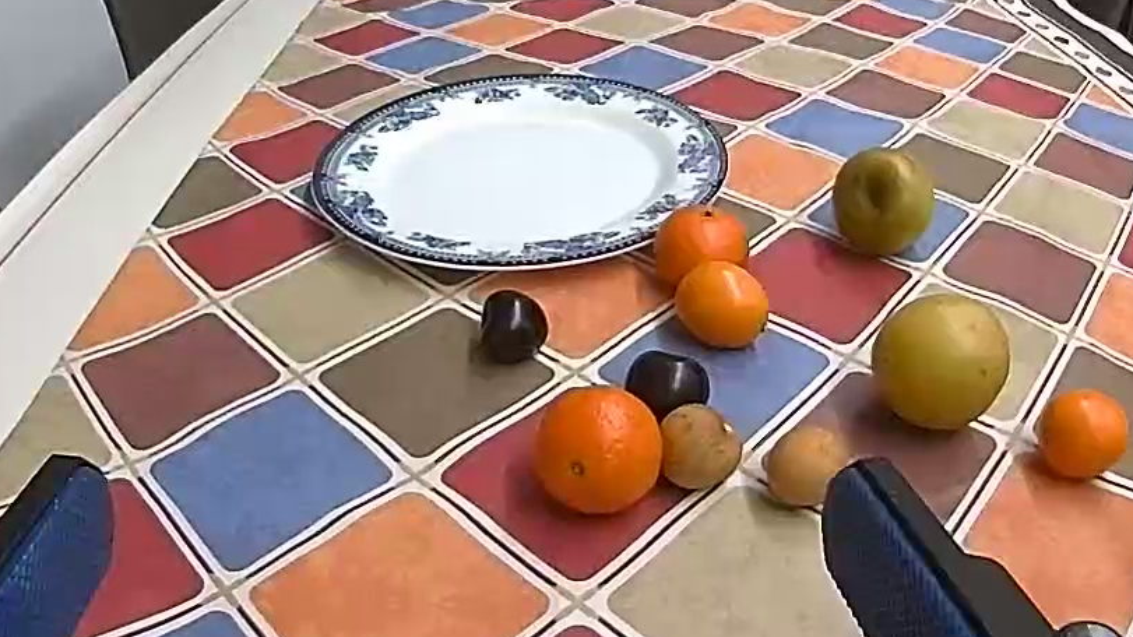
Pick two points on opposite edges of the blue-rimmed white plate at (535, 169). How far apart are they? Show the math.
Physical span ≈ 21.5 cm
Edge pixels: (313, 177), (725, 165)
Apparent span = √((725 − 313)² + (177 − 165)²) = 412 px
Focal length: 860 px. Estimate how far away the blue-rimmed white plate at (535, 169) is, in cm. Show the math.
Depth = focal length × physical span / apparent span = 860 × 21.5 / 412 = 44.9 cm
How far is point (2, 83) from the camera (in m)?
1.15
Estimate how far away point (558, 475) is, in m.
0.25
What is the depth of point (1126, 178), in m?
0.41
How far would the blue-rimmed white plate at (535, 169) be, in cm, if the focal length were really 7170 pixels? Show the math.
Depth = focal length × physical span / apparent span = 7170 × 21.5 / 412 = 374.2 cm
